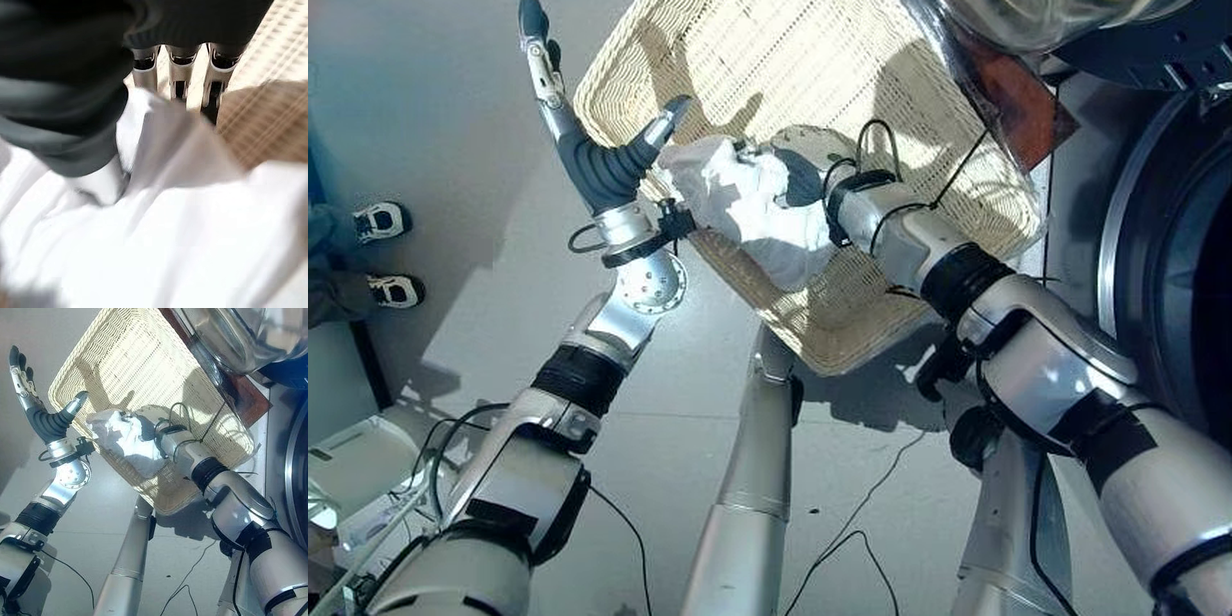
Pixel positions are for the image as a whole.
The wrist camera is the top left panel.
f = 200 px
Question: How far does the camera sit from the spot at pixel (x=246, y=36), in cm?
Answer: 9.0 cm.

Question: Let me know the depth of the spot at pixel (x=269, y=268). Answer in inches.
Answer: 3.4 in.

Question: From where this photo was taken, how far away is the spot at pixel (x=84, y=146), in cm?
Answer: 7.2 cm.

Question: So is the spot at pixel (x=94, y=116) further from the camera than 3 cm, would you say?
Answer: Yes.

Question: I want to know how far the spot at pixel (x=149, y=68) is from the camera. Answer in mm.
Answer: 120 mm.

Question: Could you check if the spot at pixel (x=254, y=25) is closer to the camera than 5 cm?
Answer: No.

